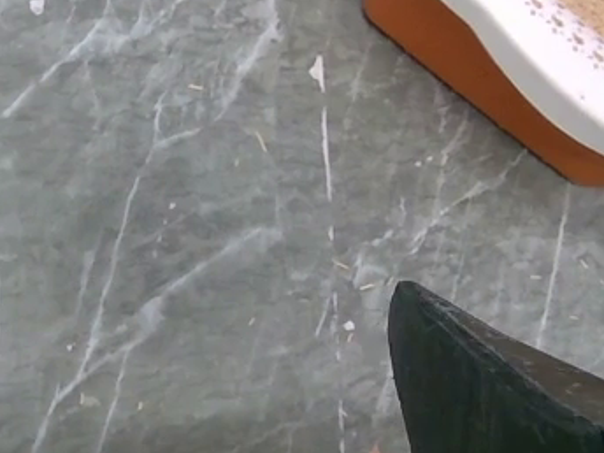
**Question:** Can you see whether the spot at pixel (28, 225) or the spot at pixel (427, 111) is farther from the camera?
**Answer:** The spot at pixel (427, 111)

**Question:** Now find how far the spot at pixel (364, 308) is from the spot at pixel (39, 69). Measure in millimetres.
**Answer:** About 235 millimetres

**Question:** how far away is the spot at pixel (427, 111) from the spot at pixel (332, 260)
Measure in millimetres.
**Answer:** About 132 millimetres

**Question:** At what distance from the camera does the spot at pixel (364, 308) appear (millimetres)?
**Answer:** About 426 millimetres

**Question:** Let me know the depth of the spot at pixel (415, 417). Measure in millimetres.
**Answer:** About 132 millimetres

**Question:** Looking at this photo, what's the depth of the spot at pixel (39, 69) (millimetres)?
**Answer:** About 361 millimetres

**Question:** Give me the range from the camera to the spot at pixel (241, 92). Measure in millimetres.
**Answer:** About 416 millimetres

